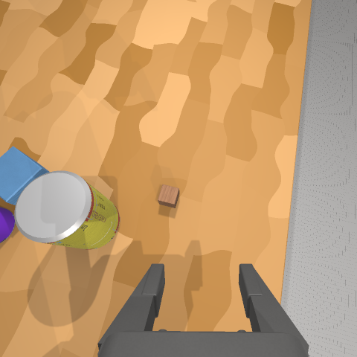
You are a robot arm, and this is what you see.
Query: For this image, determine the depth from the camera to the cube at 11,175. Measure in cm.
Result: 30.5
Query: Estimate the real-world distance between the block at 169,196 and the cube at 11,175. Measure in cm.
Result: 20.2
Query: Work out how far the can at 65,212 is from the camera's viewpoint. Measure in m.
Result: 0.228
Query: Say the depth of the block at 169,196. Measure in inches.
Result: 12.5
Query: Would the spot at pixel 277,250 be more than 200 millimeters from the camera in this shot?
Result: Yes.
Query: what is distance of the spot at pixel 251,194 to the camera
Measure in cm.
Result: 33.8
